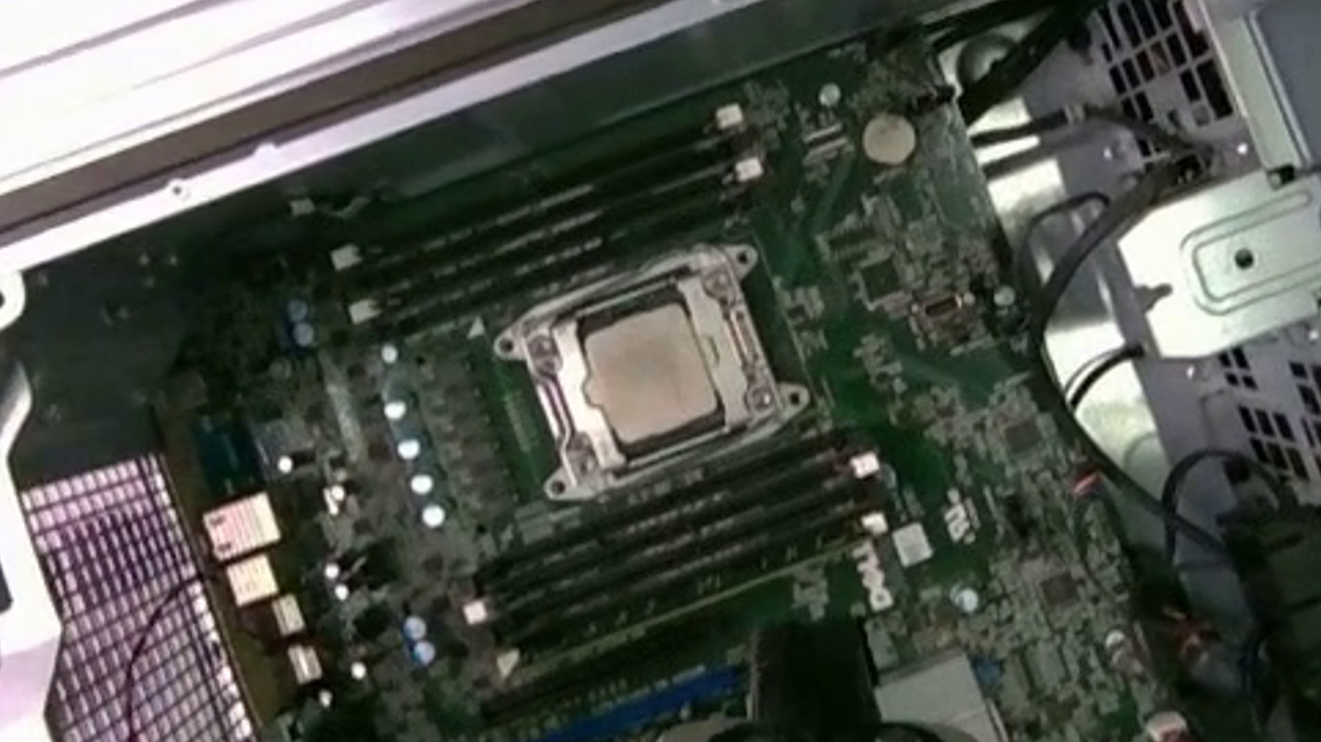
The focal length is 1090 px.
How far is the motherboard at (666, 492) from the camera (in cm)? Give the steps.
True span ≈ 29.8 cm
Edges: (245, 619), (1032, 383)
Apparent span = sqrt((1032 - 245)^2 + (619 - 383)^2) = 822 px
Distance from the camera = focal length * true span / apparent span = 1090 * 29.8 / 822 = 39.5 cm
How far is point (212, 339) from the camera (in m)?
0.41
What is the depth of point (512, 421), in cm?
40.7
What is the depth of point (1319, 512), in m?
0.36
